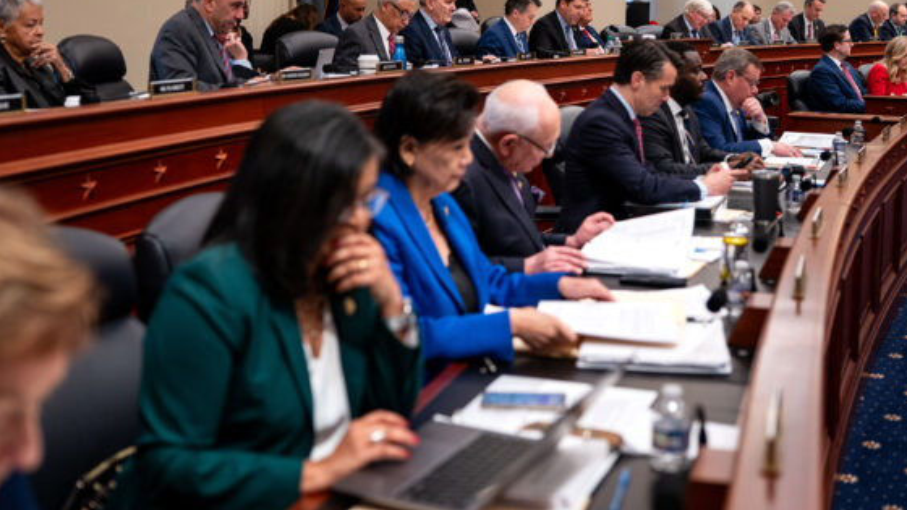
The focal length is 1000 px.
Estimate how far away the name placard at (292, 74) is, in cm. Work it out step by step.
Edge pixels: (276, 74), (312, 72)
True span ~ 14.9 cm
Apparent span = sqrt((312 - 276)**2 + (74 - 72)**2) = 36 px
Depth = focal length * true span / apparent span = 1000 * 14.9 / 36 = 413.9 cm
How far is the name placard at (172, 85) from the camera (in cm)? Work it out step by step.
Edge pixels: (148, 88), (195, 84)
True span ~ 19.0 cm
Apparent span = sqrt((195 - 148)**2 + (88 - 84)**2) = 47 px
Depth = focal length * true span / apparent span = 1000 * 19.0 / 47 = 404.3 cm
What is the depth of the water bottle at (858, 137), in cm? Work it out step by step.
Edge pixels: (860, 119), (856, 152)
True span ~ 14.5 cm
Apparent span = sqrt((860 - 856)**2 + (152 - 119)**2) = 33 px
Depth = focal length * true span / apparent span = 1000 * 14.5 / 33 = 439.4 cm
